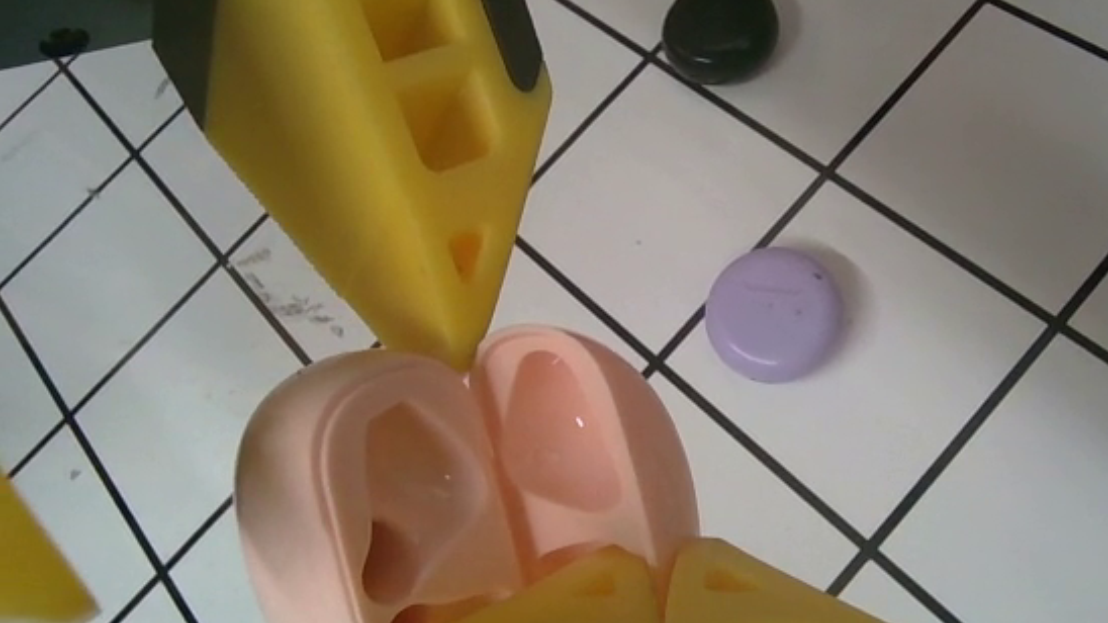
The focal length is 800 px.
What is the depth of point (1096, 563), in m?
0.244
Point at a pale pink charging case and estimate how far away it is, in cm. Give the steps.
Position in the image: (409, 498)
Edge pixels: (248, 560), (663, 404)
Size in the image = √((663 - 248)² + (560 - 404)²) = 443 px
Real size ≈ 4.8 cm
Depth = focal length × real size / size in the image = 800 × 4.8 / 443 = 8.7 cm
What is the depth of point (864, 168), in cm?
31.0
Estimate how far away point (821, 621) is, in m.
0.071
